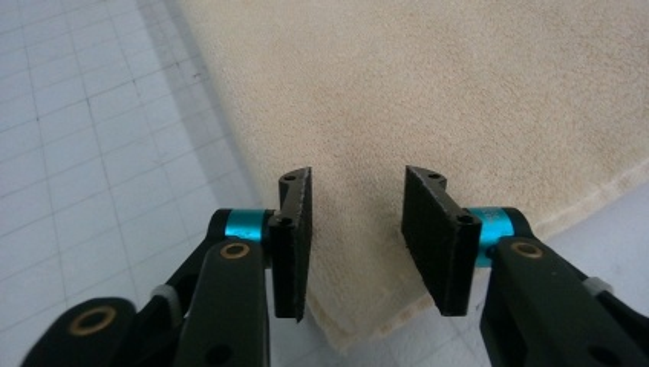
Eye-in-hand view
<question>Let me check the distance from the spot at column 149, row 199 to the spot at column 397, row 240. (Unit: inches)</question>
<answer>4.0 inches</answer>
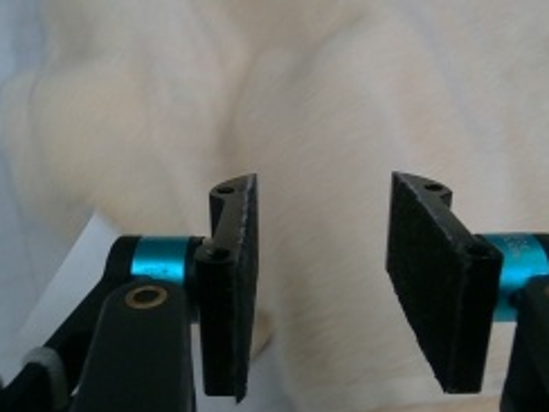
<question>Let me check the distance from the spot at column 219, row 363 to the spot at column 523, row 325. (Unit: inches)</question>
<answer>1.8 inches</answer>
